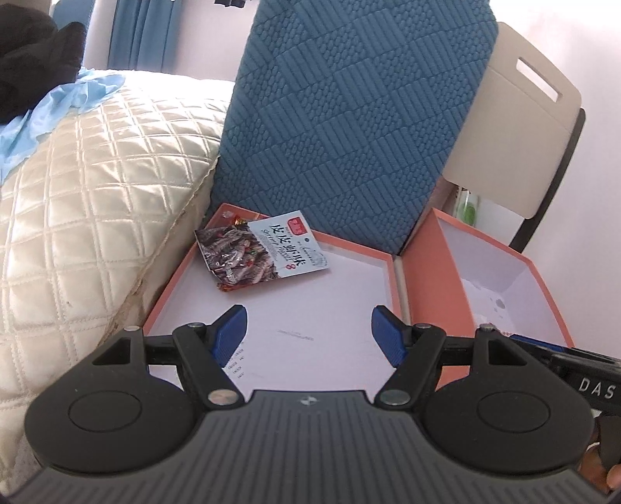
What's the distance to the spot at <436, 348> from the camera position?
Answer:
approximately 0.08 m
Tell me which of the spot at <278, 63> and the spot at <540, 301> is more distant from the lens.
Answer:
the spot at <540, 301>
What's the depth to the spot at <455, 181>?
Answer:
approximately 0.50 m
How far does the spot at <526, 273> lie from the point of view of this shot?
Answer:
approximately 0.52 m
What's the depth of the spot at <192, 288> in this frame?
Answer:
approximately 0.36 m
